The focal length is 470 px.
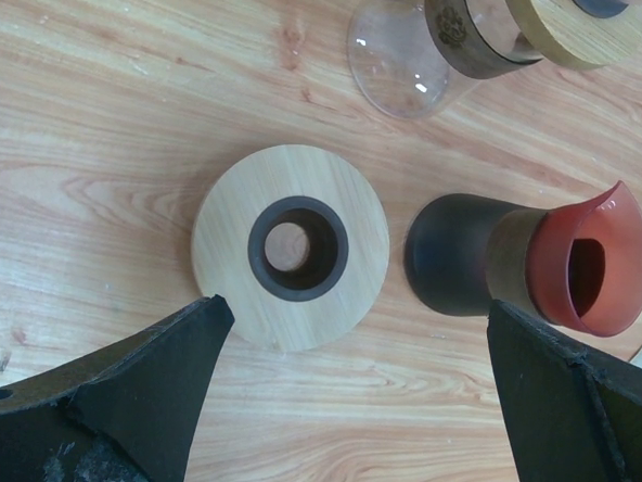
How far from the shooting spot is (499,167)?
365 mm

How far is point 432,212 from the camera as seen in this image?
325mm

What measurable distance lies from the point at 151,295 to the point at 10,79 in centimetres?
12.6

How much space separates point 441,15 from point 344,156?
107 mm

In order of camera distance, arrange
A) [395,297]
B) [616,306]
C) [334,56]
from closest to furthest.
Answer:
[616,306]
[334,56]
[395,297]

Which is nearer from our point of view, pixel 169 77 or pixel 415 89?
pixel 169 77

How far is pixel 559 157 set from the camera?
0.391 m

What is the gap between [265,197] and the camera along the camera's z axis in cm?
26.4

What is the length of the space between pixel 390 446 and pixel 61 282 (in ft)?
0.783

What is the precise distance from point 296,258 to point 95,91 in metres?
0.142

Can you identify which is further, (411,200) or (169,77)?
(411,200)

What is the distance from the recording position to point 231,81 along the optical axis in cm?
28.2

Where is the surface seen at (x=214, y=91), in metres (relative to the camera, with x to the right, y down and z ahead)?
(-0.061, -0.086, 0.278)

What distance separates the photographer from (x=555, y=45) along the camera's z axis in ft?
0.626

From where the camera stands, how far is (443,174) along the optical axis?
0.343 meters

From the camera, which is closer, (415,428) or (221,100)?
(221,100)

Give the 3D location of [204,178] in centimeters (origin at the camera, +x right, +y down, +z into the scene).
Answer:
(-6.7, -3.6, 27.7)

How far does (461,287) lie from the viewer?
289 millimetres

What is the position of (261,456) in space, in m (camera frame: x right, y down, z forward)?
(-0.037, 0.136, 0.295)

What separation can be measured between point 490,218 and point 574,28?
0.381ft

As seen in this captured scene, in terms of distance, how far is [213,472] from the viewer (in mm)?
284

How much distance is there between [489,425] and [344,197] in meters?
0.232

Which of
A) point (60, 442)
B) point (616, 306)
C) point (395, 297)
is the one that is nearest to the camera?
point (60, 442)
